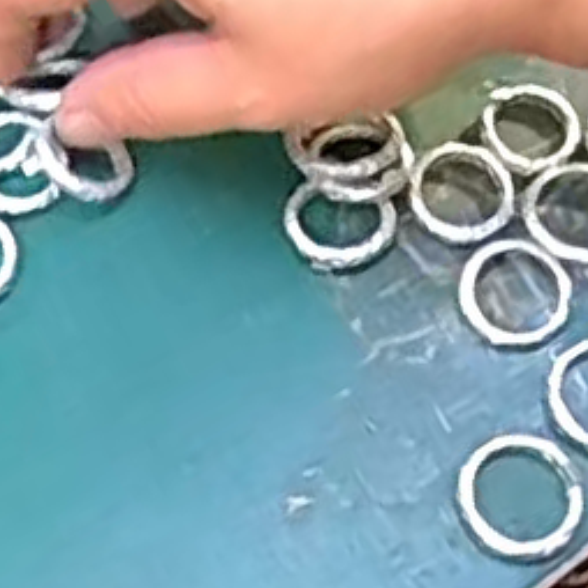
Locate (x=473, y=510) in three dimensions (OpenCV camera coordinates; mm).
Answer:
(36, 43, 276)

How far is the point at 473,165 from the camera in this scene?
31.1 cm

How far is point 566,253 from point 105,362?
10.1 cm

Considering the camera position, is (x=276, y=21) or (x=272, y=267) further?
(x=272, y=267)

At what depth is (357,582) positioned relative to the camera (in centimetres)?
27.3

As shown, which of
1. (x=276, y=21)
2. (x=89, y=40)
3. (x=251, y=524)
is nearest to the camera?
(x=276, y=21)

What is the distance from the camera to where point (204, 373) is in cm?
28.8

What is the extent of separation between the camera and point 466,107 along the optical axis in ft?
1.039

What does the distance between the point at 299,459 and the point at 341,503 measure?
0.012m

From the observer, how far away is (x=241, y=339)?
0.292 metres

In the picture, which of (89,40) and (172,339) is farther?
(89,40)

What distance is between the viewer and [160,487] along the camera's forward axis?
10.96 inches

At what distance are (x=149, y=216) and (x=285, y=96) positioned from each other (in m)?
0.057

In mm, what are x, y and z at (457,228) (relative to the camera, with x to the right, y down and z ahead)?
(36, -15, 301)

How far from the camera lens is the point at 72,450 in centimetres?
28.2

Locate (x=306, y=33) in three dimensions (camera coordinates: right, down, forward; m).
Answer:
(0.002, -0.048, 0.250)

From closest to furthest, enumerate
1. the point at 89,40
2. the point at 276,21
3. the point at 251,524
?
1. the point at 276,21
2. the point at 251,524
3. the point at 89,40

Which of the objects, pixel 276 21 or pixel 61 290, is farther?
pixel 61 290

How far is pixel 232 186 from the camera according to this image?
30.8 centimetres

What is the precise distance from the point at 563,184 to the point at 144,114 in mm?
97

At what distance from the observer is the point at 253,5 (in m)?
0.250

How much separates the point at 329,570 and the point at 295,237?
0.071m

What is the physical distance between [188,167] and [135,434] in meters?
0.064
